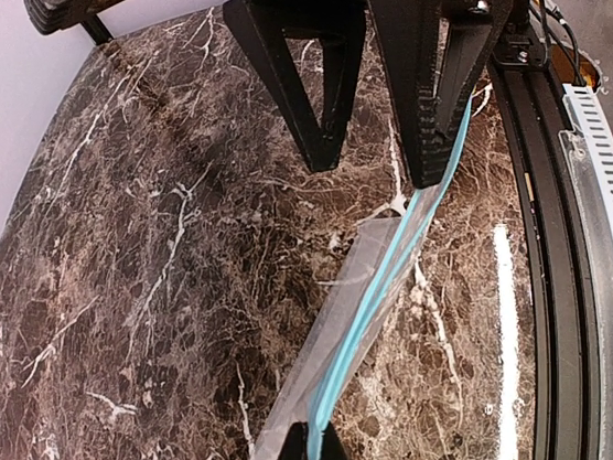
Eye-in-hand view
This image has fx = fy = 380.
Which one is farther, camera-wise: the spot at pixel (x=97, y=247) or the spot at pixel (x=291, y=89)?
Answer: The spot at pixel (x=97, y=247).
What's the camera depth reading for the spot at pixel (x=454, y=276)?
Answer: Roughly 11.4 in.
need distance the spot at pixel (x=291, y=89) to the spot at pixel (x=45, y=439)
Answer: Roughly 17.3 in.
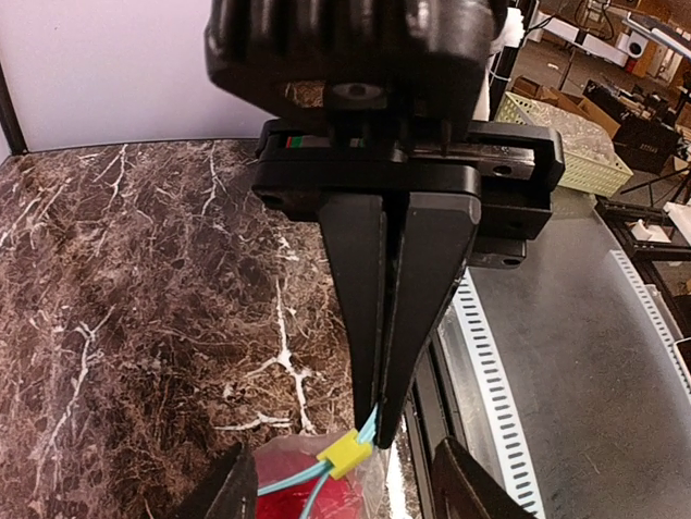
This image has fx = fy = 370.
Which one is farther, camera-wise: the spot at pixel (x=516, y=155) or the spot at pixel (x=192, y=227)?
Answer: The spot at pixel (x=192, y=227).
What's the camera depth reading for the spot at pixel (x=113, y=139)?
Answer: Roughly 25.2 in.
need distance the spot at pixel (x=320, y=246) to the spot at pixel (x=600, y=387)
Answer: Roughly 16.0 in.
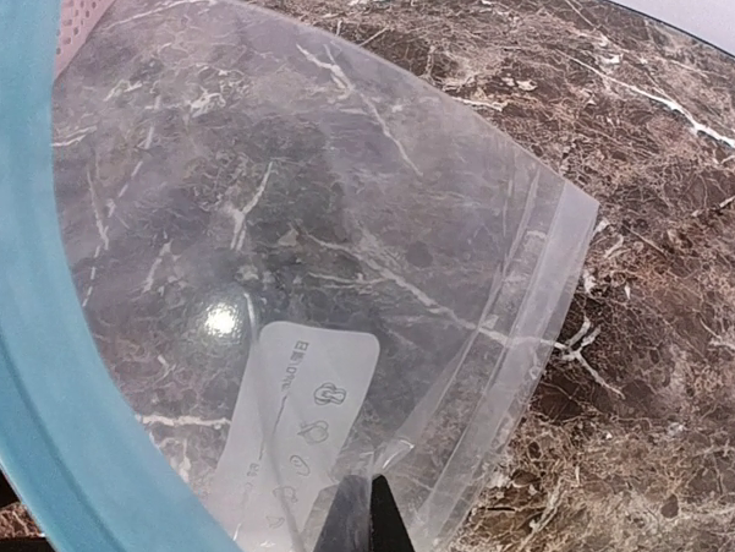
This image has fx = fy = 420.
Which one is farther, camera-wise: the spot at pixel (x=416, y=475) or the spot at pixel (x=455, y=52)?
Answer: The spot at pixel (x=455, y=52).
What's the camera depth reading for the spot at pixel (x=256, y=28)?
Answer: Roughly 13.1 in.
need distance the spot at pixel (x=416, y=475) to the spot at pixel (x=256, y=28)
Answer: Roughly 15.1 in.
